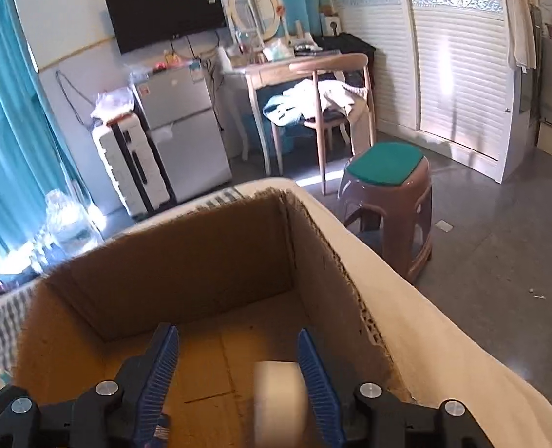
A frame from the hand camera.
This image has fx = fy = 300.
Now determine: the surface at (62,359) or the surface at (70,25), which is farther from the camera? Tell me briefly. The surface at (70,25), by depth.
Now determine: the surface at (55,226) or the surface at (294,5), which is farther from the camera? Tell me briefly. The surface at (294,5), by depth.
Now determine: the surface at (110,421) or the surface at (259,141), which is farther from the camera? Tell me briefly. The surface at (259,141), by depth.
What's the distance to the surface at (423,32) from the camera position? Round it. Tell me briefly. 1.5 m or so.
